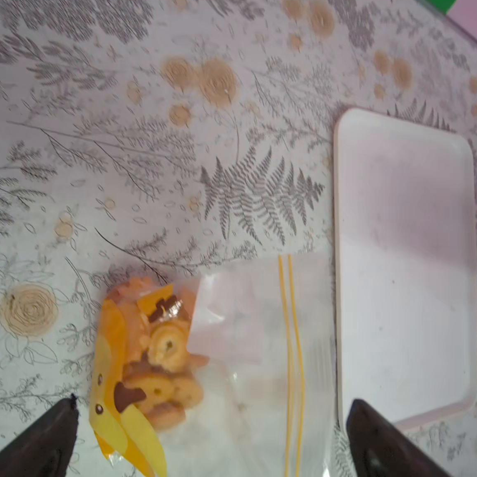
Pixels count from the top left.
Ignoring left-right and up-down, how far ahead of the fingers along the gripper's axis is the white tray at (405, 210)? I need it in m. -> 0.298 m
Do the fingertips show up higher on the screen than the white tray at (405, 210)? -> No
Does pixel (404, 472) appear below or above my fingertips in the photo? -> Below
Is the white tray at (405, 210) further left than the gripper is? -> No
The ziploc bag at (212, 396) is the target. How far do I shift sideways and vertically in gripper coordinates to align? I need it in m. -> 0.002 m to the left, 0.154 m down
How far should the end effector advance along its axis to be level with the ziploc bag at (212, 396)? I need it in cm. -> 12.2 cm
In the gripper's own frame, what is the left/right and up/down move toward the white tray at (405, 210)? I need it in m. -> 0.260 m to the right, 0.035 m down
